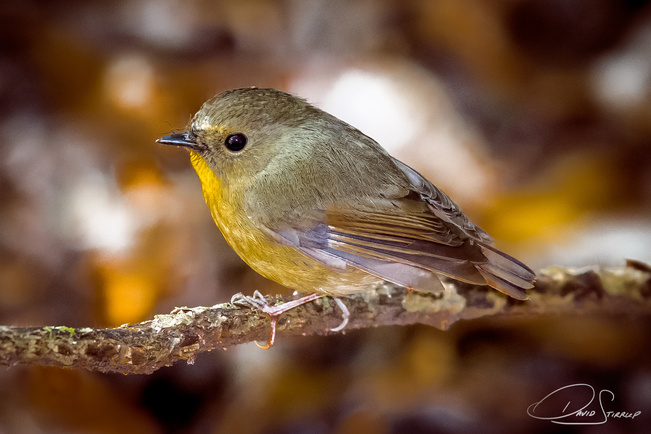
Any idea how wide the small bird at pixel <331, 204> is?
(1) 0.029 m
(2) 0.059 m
2
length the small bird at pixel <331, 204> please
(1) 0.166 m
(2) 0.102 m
2
